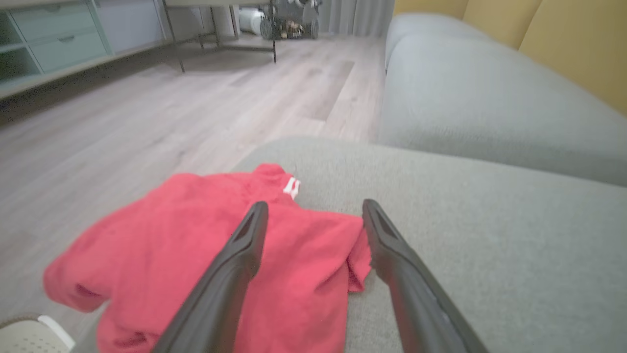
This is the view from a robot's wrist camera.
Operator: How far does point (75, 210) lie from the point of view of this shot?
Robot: Point (75, 210) sits about 0.719 m away.
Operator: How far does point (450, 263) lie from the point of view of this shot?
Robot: Point (450, 263) sits about 0.187 m away.
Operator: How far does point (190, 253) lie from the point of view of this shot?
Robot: Point (190, 253) sits about 0.140 m away.
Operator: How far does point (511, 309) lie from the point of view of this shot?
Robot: Point (511, 309) sits about 0.159 m away.
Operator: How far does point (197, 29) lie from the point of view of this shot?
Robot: Point (197, 29) sits about 2.146 m away.
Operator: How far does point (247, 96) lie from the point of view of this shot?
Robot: Point (247, 96) sits about 1.413 m away.
